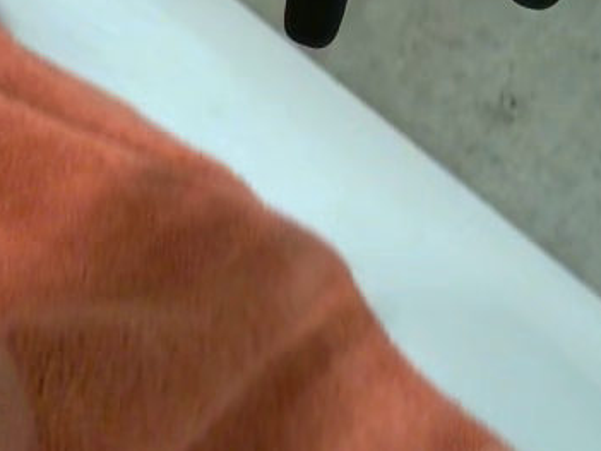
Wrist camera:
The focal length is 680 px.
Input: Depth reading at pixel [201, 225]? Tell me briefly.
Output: Roughly 213mm from the viewpoint.
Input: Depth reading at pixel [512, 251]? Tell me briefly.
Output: Roughly 520mm from the viewpoint.
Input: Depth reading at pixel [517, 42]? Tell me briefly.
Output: Roughly 558mm from the viewpoint.
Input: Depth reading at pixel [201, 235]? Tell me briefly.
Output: Roughly 210mm from the viewpoint.
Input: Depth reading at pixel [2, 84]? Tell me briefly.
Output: Roughly 216mm from the viewpoint.
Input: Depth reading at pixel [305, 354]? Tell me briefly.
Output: Roughly 221mm from the viewpoint.
